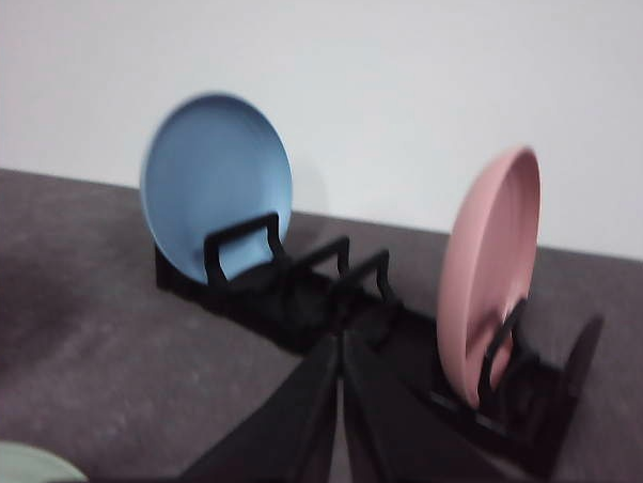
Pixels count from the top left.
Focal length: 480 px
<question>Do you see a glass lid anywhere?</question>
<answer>No</answer>
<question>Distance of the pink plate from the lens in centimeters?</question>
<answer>Maybe 41.1 cm.</answer>
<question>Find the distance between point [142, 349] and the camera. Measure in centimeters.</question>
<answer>I'd estimate 42.5 cm.</answer>
